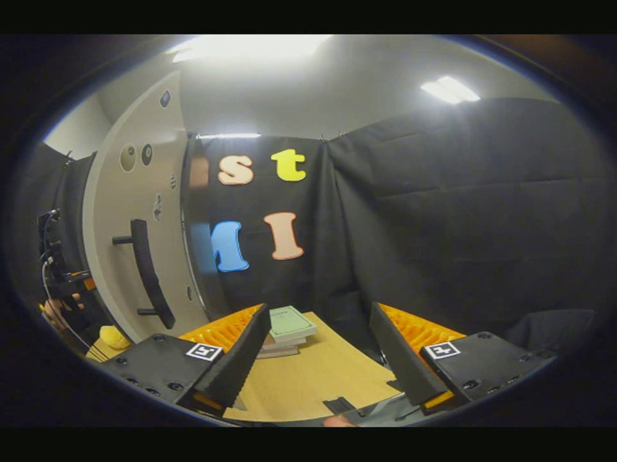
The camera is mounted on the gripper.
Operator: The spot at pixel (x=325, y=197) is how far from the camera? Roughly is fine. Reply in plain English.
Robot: Close to 1.19 m.
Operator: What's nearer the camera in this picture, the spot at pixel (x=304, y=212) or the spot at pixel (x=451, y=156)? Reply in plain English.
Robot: The spot at pixel (x=451, y=156) is nearer the lens.
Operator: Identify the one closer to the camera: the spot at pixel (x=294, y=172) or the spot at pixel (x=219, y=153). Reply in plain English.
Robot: The spot at pixel (x=219, y=153) is nearer the lens.
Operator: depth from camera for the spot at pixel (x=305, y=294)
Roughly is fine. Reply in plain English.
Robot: That's 1.15 m.
